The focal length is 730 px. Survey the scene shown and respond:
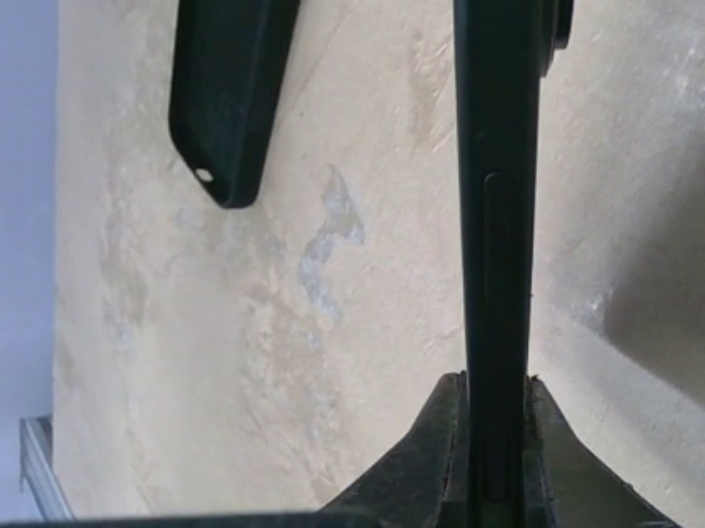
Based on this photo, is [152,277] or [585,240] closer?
[585,240]

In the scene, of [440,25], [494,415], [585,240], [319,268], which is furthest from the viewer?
[319,268]

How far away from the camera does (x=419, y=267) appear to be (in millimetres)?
245

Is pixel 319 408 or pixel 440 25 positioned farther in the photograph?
pixel 319 408

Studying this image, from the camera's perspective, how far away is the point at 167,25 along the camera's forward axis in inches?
15.52

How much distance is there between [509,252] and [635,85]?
0.11 meters

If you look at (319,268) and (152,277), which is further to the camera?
(152,277)

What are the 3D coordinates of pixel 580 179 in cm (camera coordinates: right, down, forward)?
(6.0, -2.3, 18.4)

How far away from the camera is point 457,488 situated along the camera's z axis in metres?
0.09

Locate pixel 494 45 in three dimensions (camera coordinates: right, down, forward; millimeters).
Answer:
(14, -21, 69)

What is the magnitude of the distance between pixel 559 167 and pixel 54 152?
540mm

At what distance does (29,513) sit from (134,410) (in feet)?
1.30

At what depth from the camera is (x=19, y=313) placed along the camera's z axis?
70.8cm

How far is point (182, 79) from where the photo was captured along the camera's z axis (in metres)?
0.36

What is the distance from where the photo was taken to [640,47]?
165mm

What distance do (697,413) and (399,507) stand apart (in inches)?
4.39

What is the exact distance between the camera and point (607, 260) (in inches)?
7.04

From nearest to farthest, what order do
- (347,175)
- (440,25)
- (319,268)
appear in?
(440,25)
(347,175)
(319,268)

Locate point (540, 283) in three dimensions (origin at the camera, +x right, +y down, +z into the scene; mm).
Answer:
(53, 6, 199)

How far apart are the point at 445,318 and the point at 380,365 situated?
43mm

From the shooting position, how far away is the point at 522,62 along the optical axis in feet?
0.23

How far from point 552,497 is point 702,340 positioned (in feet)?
0.32

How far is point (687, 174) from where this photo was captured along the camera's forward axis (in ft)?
0.52
